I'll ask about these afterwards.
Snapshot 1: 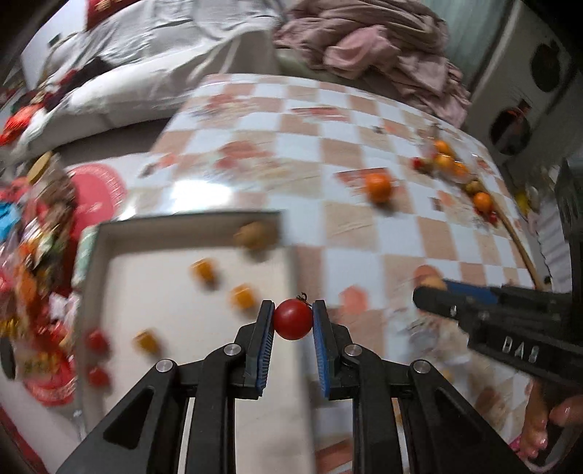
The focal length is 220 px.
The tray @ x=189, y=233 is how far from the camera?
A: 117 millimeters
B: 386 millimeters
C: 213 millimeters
C
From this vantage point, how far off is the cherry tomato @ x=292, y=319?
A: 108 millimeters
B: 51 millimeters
A
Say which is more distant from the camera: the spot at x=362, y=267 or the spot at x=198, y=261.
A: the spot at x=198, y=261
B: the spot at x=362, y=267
B
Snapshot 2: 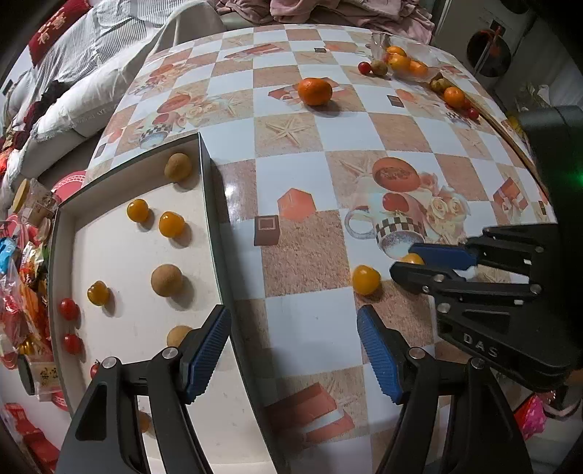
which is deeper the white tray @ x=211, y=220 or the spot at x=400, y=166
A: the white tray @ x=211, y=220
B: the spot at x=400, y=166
B
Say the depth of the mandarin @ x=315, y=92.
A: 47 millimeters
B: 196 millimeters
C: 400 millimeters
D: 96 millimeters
B
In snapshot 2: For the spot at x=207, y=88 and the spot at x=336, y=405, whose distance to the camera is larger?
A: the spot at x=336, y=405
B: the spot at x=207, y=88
B
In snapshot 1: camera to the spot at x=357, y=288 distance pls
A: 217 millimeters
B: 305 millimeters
A
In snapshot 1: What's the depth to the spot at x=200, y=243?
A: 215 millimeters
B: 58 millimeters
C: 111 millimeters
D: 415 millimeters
A
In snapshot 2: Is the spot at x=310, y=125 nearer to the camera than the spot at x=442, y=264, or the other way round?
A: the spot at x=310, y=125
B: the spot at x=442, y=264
B
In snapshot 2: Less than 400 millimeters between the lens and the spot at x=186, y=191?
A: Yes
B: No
A
